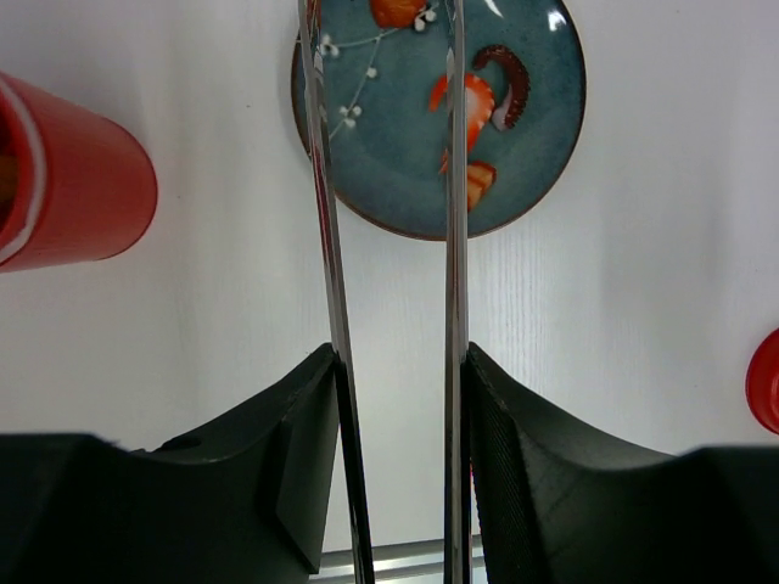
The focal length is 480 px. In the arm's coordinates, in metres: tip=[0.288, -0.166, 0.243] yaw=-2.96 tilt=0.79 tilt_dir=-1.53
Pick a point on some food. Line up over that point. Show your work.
Food: pixel (469, 102)
Spot straight below the gripper: (363, 291)
Error right in the picture ≈ 0.077 m
Error up in the picture ≈ 0.139 m
Picture right, in the arm's axes = (cos(yaw), sin(yaw)) = (cos(-2.96), sin(-2.96)) = (-0.984, -0.181)
Picture up, in the arm's axes = (-sin(yaw), cos(yaw)) = (0.181, -0.984)
Move = error right × picture right + error up × picture up = 0.077 × (-0.984, -0.181) + 0.139 × (0.181, -0.984) = (-0.051, -0.151) m
New position = tip + move = (0.288, -0.166) + (-0.051, -0.151) = (0.237, -0.317) m
Length of the move = √((-0.051)² + (-0.151)²) = 0.159 m
Lined up before the move (within 0.02 m)? 0.159 ≥ 0.02, so no
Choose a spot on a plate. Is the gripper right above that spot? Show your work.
Plate: pixel (402, 146)
Spot straight below the gripper: (363, 291)
Error right in the picture ≈ 0.029 m
Error up in the picture ≈ 0.109 m
Picture right, in the arm's axes = (cos(yaw), sin(yaw)) = (cos(-2.96), sin(-2.96)) = (-0.984, -0.181)
Picture up, in the arm's axes = (-sin(yaw), cos(yaw)) = (0.181, -0.984)
Move = error right × picture right + error up × picture up = 0.029 × (-0.984, -0.181) + 0.109 × (0.181, -0.984) = (-0.009, -0.113) m
New position = tip + move = (0.288, -0.166) + (-0.009, -0.113) = (0.279, -0.279) m
Length of the move = √((-0.009)² + (-0.113)²) = 0.113 m
Lined up (within 0.02 m)? 0.113 ≥ 0.02, so no
